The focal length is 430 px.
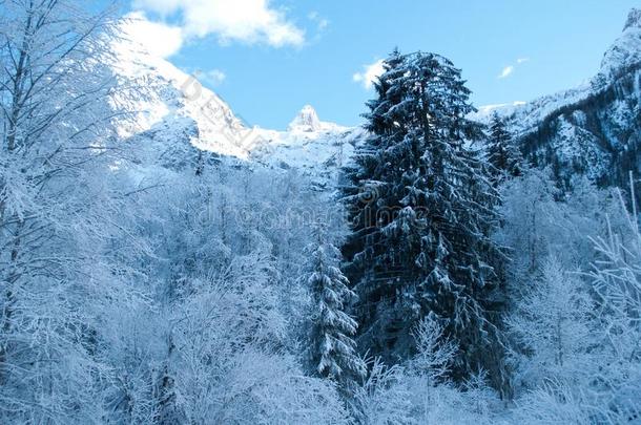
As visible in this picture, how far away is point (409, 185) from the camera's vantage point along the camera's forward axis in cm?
1554

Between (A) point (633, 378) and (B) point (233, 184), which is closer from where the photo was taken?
(A) point (633, 378)

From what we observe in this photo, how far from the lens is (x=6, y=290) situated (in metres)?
5.29

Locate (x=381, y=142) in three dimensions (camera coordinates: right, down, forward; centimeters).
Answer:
(237, -272, 1669)

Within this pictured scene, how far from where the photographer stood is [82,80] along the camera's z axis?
6.42 metres

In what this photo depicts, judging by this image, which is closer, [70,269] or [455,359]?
[70,269]

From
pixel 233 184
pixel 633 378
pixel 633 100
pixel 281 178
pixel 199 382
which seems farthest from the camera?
pixel 633 100

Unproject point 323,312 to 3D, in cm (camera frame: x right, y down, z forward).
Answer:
(8, 317, 1372)

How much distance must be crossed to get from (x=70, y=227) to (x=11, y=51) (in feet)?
8.78

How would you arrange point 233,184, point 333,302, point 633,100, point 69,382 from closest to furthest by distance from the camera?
point 69,382, point 333,302, point 233,184, point 633,100

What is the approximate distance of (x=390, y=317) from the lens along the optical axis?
51.3 feet

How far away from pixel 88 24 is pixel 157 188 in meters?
2.61

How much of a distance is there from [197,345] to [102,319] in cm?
415

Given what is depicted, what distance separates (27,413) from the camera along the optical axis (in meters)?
6.14

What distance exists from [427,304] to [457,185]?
4482 millimetres

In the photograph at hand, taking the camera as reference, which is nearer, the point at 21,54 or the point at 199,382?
the point at 21,54

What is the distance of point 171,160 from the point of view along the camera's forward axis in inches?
339

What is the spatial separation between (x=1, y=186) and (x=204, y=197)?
53.9ft

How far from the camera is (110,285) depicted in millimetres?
5910

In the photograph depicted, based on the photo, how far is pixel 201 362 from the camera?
10992 millimetres

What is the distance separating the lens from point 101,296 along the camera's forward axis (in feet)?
19.6

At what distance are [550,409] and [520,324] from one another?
1389 centimetres

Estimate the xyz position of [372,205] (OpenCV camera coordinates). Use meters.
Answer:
(1.96, -0.28, 16.30)
